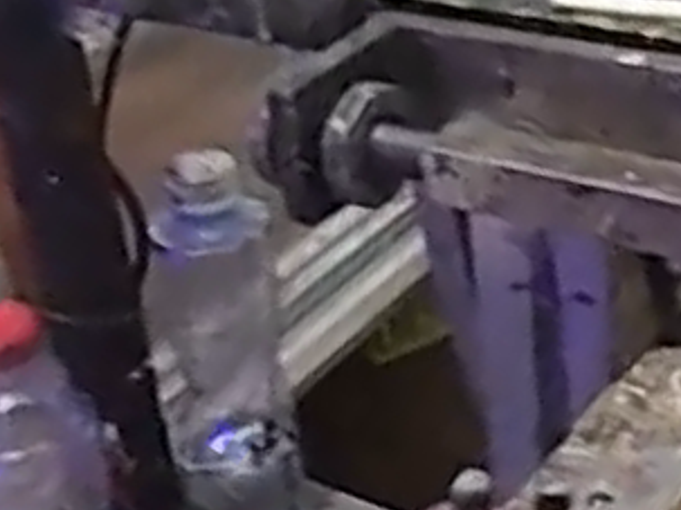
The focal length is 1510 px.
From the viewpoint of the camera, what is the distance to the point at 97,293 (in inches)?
27.64

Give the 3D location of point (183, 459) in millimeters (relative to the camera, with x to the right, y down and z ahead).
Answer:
(-78, 102, 762)

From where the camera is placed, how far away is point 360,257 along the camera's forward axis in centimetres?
115.9

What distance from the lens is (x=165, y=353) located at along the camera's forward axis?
2.402 ft

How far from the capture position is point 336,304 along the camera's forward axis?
115.4 cm

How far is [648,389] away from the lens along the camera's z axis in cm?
35.0

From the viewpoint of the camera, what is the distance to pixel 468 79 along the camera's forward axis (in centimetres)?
46.1

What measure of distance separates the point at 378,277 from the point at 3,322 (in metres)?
0.501

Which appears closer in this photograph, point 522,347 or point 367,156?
point 367,156

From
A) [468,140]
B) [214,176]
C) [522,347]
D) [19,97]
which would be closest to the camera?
[468,140]

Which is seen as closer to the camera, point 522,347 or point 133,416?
point 522,347

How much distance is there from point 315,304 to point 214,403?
0.398m

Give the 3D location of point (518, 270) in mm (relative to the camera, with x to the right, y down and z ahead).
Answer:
(58, 5, 492)

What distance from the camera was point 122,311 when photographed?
0.713m

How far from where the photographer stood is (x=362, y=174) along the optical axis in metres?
0.447

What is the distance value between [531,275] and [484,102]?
0.208ft

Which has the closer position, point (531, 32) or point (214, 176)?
point (531, 32)

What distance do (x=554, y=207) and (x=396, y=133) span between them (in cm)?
5.6

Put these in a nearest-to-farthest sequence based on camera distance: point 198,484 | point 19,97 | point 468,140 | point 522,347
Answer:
point 468,140 < point 522,347 < point 19,97 < point 198,484

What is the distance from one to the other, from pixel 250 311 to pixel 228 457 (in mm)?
82

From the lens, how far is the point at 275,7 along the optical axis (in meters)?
0.521

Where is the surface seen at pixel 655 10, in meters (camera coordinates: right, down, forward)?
(0.093, -0.072, 0.440)

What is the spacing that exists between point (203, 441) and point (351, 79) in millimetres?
355
